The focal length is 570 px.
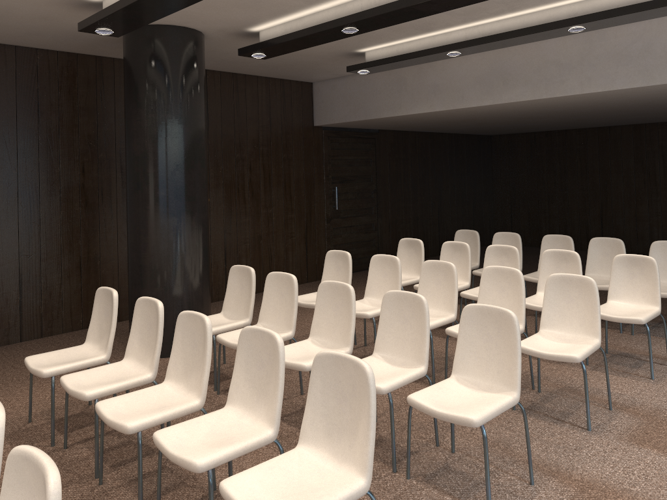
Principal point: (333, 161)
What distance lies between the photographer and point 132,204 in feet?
18.0

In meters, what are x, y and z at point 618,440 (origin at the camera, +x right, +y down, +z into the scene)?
(1.74, 1.70, 3.49)

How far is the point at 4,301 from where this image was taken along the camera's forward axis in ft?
19.5

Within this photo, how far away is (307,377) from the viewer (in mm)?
4723

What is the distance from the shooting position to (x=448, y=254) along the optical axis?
20.9 feet

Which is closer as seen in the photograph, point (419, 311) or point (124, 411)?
point (124, 411)

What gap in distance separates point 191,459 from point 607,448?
2.47 metres

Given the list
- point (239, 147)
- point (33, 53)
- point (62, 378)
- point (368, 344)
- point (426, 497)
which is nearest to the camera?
point (426, 497)

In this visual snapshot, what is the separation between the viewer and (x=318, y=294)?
4.24m

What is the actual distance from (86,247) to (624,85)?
6088 millimetres

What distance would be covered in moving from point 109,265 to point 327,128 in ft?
13.3

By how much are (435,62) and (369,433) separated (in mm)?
5812

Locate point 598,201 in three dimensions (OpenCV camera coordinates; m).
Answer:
(5.23, 0.78, 11.25)

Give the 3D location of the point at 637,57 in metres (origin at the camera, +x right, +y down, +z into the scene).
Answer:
(3.04, -1.04, 5.71)

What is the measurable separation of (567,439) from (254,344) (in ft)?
6.80

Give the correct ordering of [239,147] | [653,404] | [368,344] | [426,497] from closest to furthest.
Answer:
[426,497], [653,404], [368,344], [239,147]

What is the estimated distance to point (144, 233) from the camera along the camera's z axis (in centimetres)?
540

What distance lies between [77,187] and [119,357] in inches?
82.8

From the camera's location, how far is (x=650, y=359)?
4479mm

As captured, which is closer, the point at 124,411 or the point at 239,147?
the point at 124,411

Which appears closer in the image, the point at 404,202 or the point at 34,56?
the point at 34,56

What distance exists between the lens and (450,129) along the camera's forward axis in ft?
35.0

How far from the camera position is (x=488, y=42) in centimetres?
559
